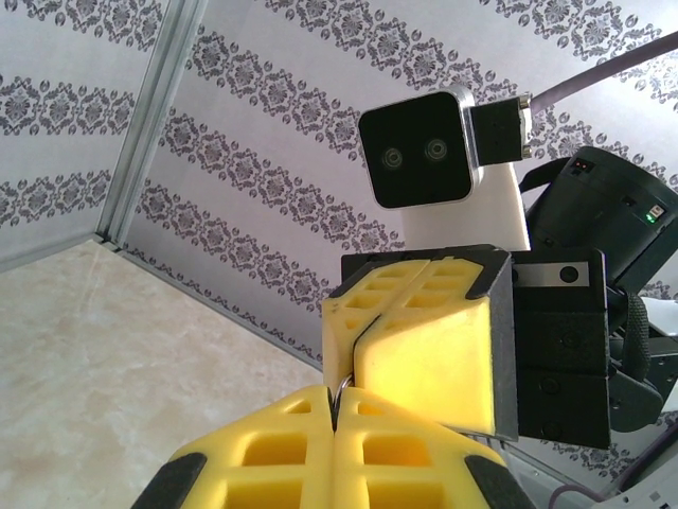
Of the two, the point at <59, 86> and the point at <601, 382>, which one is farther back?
the point at <59, 86>

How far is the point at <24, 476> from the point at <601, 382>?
43.1 cm

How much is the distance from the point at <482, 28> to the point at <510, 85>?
8.7 cm

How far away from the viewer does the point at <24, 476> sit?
34.7 cm

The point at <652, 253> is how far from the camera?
21.2 cm

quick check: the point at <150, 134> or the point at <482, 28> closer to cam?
the point at <482, 28>

